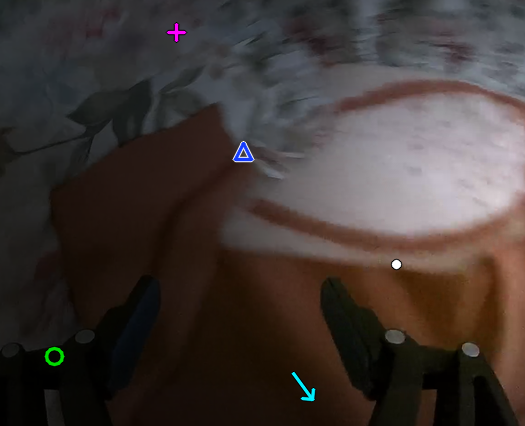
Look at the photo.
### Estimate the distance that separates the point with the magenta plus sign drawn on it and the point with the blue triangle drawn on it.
0.103 m

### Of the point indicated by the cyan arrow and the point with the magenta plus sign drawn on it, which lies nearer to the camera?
the point indicated by the cyan arrow

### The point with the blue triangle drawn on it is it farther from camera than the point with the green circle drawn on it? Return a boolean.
true

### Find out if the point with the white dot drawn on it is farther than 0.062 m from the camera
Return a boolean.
true

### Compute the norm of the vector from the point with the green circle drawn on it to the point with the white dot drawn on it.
0.164 m

